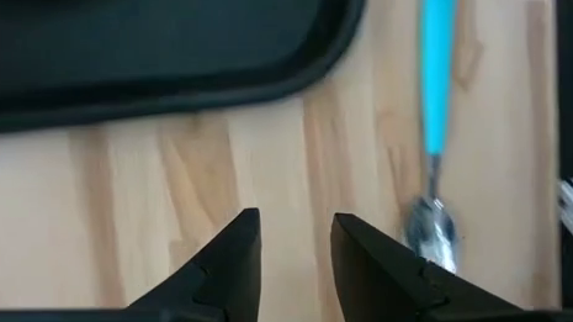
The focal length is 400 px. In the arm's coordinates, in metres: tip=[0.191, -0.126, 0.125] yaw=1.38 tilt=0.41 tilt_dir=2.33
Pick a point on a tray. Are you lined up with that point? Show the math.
Tray: at (203, 21)
Spot straight below the gripper: (225, 184)
Error right in the image: about -0.014 m
Error up in the image: about 0.092 m
Image right, in the arm's axes = (cos(yaw), sin(yaw)) = (cos(1.38), sin(1.38)) = (0.190, 0.982)
Image up, in the arm's axes = (-sin(yaw), cos(yaw)) = (-0.982, 0.190)
Move = error right * image right + error up * image up = -0.014 * (0.190, 0.982) + 0.092 * (-0.982, 0.190) = (-0.093, 0.004) m
New position = tip + move = (0.191, -0.126) + (-0.093, 0.004) = (0.098, -0.122) m
Length of the move = sqrt((-0.093)^2 + 0.004^2) = 0.093 m
Lined up (within 0.02 m)? 0.093 >= 0.02, so no
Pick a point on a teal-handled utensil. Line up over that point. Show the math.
Teal-handled utensil: at (431, 231)
Spot straight below the gripper: (225, 184)
Error right in the image: about 0.137 m
Error up in the image: about -0.034 m
Image right, in the arm's axes = (cos(yaw), sin(yaw)) = (cos(1.38), sin(1.38)) = (0.190, 0.982)
Image up, in the arm's axes = (-sin(yaw), cos(yaw)) = (-0.982, 0.190)
Move = error right * image right + error up * image up = 0.137 * (0.190, 0.982) + (-0.034) * (-0.982, 0.190) = (0.059, 0.128) m
New position = tip + move = (0.191, -0.126) + (0.059, 0.128) = (0.250, 0.002) m
Length of the move = sqrt(0.059^2 + 0.128^2) = 0.141 m
Lined up already (within 0.02 m)? 0.141 >= 0.02, so no
